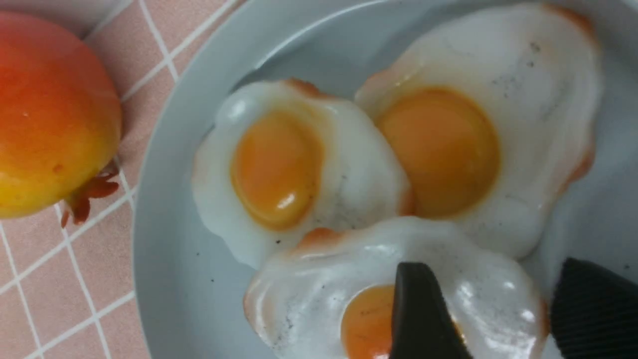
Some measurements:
| far object the surface at 53,314 vs the surface at 397,218 | The surface at 53,314 |
| the plate at 165,199 depth | 179 mm |
